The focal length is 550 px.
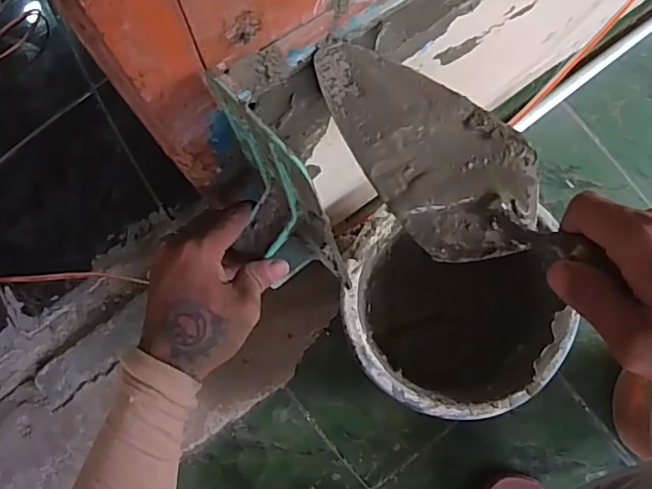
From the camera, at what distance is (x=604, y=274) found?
225 millimetres

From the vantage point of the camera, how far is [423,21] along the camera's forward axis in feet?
1.099

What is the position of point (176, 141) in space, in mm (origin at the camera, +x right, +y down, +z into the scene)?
(-91, -59, 318)

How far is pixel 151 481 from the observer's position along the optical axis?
32.4 cm

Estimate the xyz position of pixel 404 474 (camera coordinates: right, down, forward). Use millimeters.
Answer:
(97, 318, 706)

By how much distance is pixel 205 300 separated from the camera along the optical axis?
1.118 feet

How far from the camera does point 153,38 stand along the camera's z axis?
22.0 centimetres

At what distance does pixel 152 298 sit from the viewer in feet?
1.138

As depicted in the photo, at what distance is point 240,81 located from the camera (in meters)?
0.300

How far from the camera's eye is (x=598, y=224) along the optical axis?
22.9 centimetres

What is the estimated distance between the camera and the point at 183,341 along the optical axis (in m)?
0.337

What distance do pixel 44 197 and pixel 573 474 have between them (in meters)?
0.896

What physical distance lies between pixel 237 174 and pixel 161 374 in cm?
17.1

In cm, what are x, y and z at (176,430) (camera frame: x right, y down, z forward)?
(-10.1, 12.3, 34.0)
